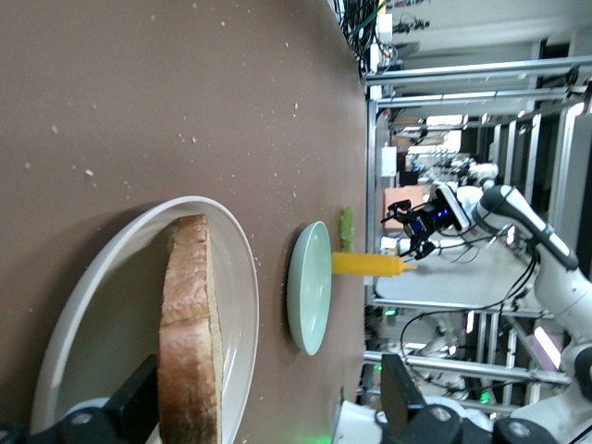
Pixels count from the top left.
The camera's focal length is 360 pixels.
<question>If the goal is to get the plate near (112, 304) farther from the photo's vertical midline, should I tap its left or right side?</question>
<answer>Right</answer>
<question>With x growing to the right, is centre_x minus the bread near (190, 324)'s x greater than zero?</question>
<answer>Yes</answer>
